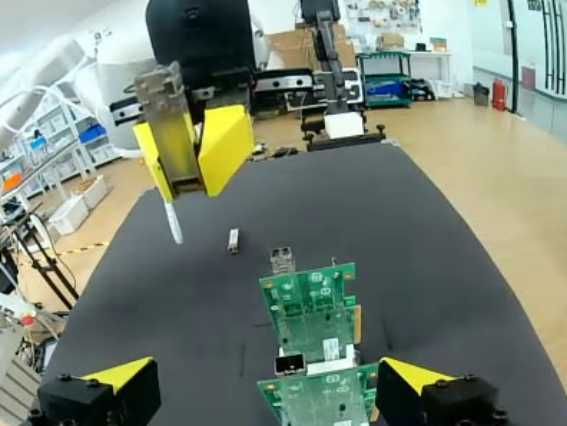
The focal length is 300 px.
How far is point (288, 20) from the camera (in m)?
2.782
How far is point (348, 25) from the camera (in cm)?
290.5
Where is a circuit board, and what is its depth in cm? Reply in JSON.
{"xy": [312, 310], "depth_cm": 22.2}
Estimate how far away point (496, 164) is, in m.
1.893
